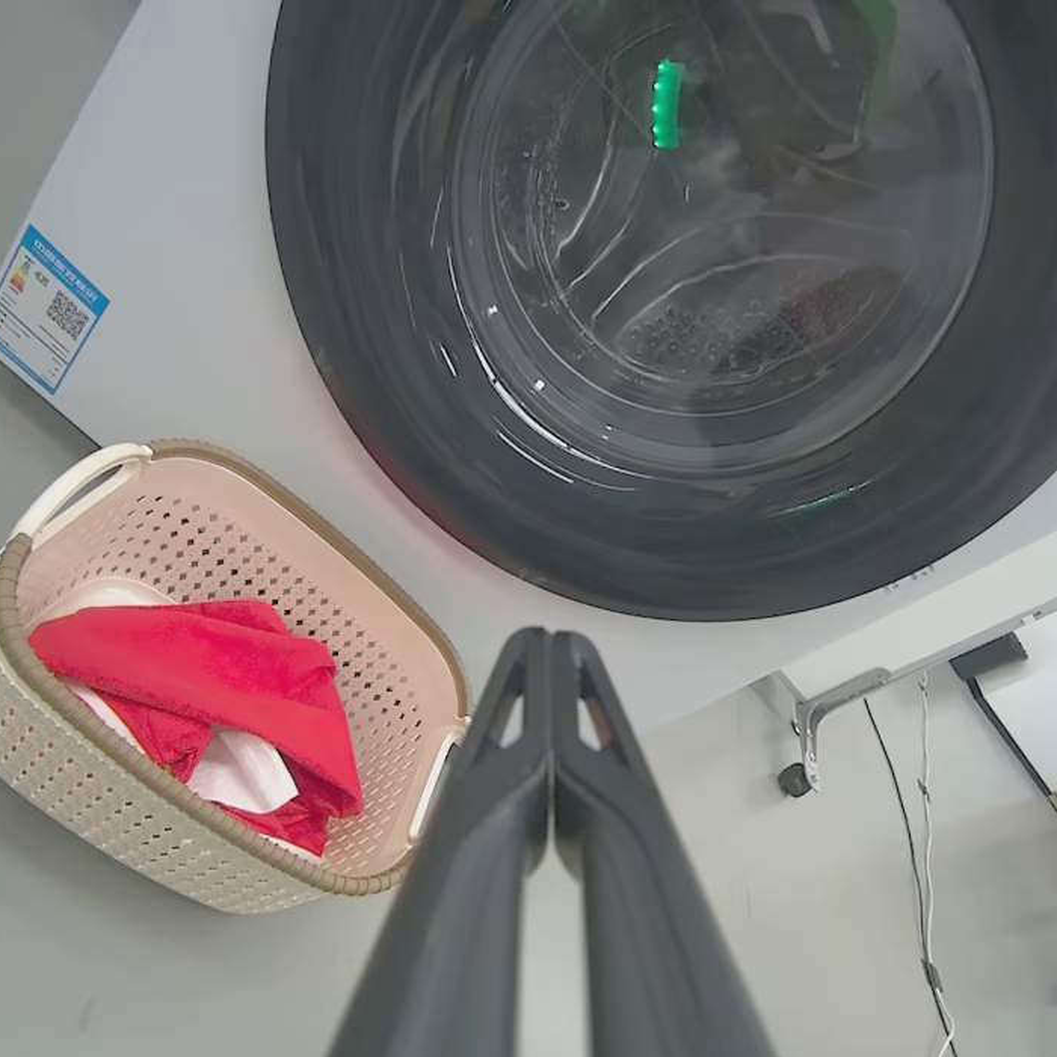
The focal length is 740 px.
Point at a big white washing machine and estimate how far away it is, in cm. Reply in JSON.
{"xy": [699, 304], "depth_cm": 44.4}
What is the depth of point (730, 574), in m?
0.464
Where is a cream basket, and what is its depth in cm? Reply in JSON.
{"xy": [189, 530], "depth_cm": 49.7}
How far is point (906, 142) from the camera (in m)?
0.370
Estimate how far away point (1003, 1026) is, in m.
1.368
